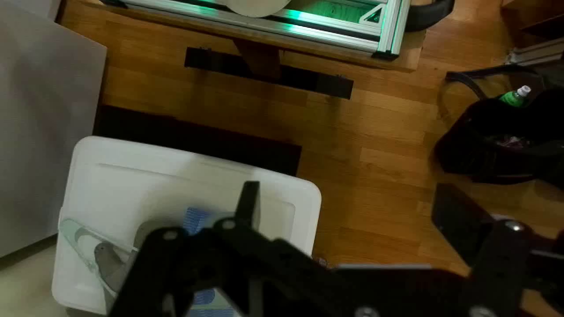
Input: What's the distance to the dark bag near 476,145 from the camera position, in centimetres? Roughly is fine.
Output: 109cm
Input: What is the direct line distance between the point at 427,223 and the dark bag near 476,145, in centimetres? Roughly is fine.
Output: 42cm
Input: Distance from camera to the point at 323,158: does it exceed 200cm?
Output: no
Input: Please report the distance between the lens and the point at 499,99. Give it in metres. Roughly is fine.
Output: 1.13m
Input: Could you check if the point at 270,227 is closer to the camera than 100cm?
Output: yes
